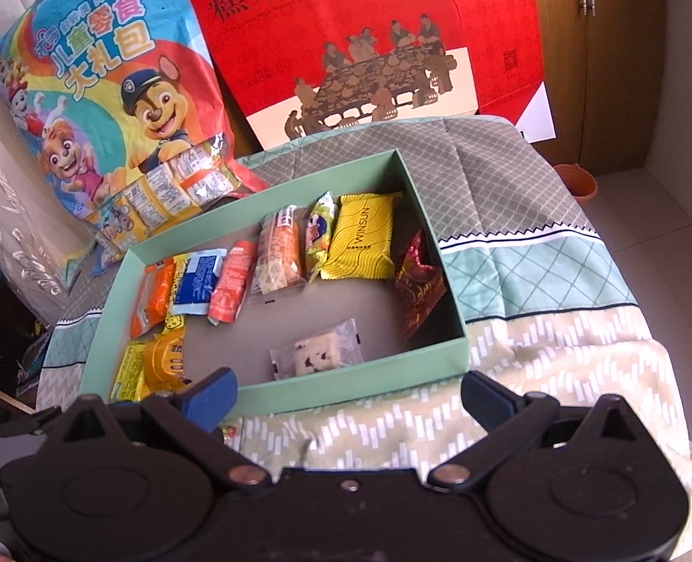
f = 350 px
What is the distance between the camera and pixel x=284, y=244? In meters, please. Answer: 0.347 m
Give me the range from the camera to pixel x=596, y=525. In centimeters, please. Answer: 3.3 cm
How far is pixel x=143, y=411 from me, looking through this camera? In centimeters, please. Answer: 7.5 cm
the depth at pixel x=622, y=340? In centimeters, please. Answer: 22.3 cm
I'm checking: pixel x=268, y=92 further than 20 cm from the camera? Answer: Yes
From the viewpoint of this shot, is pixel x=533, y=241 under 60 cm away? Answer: Yes
